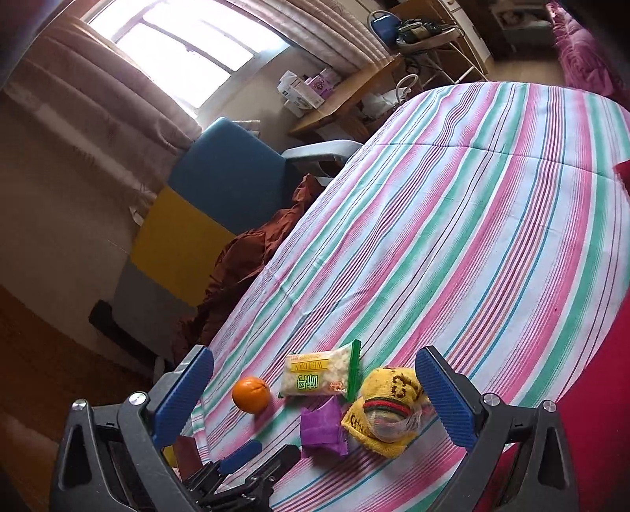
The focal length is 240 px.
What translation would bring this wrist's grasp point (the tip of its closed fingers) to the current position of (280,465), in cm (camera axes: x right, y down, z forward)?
(-2.6, 10.3, 0.8)

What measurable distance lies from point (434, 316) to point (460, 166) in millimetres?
203

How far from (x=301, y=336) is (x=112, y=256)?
52.09 inches

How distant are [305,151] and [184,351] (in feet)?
2.535

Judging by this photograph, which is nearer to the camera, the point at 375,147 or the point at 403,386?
the point at 403,386

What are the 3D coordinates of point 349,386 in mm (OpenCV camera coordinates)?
(34, 106, 212)

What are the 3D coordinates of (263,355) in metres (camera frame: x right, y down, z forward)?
(-0.078, 0.123, 0.353)

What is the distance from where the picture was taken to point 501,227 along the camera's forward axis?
0.179 m

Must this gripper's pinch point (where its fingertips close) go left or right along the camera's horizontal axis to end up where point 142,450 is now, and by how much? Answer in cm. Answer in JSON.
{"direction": "left", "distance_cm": 4.7}

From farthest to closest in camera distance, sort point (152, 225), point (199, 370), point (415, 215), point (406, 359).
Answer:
point (152, 225)
point (415, 215)
point (406, 359)
point (199, 370)

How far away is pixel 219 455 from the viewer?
0.291 m

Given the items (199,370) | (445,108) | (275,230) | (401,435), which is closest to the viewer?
(199,370)

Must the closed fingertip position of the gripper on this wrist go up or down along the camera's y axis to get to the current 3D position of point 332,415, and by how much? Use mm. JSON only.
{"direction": "down", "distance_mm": 88}

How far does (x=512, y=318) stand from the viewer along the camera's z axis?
139 millimetres

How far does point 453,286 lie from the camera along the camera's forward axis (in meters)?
0.196

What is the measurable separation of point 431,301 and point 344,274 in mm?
133

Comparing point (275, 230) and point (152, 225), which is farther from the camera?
point (152, 225)

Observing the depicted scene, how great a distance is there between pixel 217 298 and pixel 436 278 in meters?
0.530

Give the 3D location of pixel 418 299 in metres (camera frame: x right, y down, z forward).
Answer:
(0.102, 0.023, 0.219)

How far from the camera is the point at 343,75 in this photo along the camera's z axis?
3.396 ft

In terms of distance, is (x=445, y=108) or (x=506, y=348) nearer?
(x=506, y=348)

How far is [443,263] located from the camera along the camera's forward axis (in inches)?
8.48

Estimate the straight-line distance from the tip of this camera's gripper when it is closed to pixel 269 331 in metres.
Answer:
0.260

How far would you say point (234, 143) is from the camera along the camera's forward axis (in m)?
0.857

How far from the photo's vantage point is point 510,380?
11.9cm

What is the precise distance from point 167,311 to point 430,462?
3.741 ft

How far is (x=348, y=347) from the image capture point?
0.771ft
